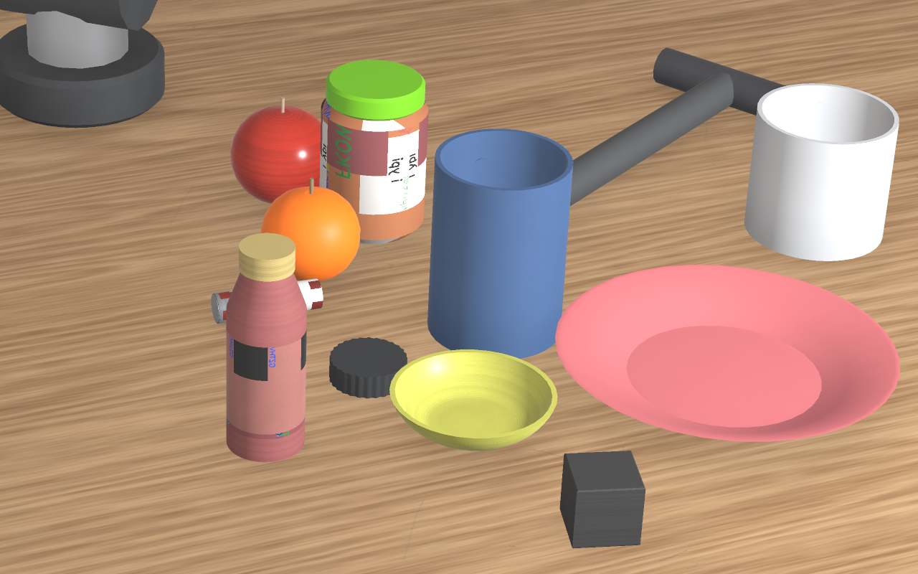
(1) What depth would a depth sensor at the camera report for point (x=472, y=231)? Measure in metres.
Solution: 1.44 m.
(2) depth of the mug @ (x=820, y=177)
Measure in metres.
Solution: 1.57 m.
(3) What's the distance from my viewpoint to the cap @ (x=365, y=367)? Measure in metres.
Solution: 1.44 m.
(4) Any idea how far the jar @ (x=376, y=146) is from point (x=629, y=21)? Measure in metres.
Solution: 0.43 m.
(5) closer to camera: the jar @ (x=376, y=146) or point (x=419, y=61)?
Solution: The jar @ (x=376, y=146).
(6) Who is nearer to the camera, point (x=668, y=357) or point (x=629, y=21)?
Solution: Point (x=668, y=357).
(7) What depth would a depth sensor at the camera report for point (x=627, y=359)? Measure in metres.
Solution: 1.47 m.
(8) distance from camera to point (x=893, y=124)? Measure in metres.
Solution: 1.59 m.
